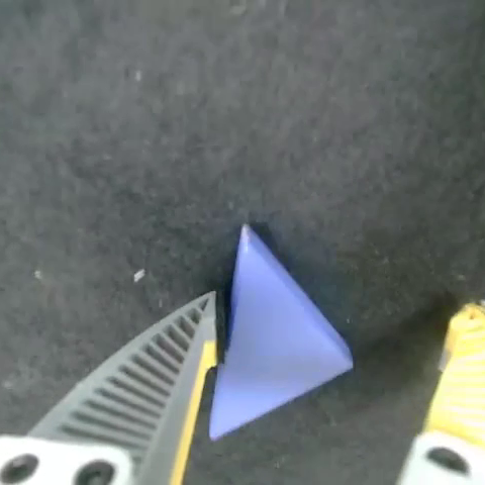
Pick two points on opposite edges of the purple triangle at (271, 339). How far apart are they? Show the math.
Actual span ≈ 3.1 cm
Edges: (229, 332), (349, 352)
Span in the image = √((349 - 229)² + (352 - 332)²) = 122 px
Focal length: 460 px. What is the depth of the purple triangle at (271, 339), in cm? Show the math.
Depth = focal length · actual span / span in the image = 460 · 3.1 / 122 = 11.7 cm
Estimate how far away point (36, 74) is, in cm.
8.7
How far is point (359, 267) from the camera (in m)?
0.109
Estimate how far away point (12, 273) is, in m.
0.110
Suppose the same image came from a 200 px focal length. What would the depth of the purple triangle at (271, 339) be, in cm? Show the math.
Depth = focal length · actual span / span in the image = 200 · 3.1 / 122 = 5.1 cm
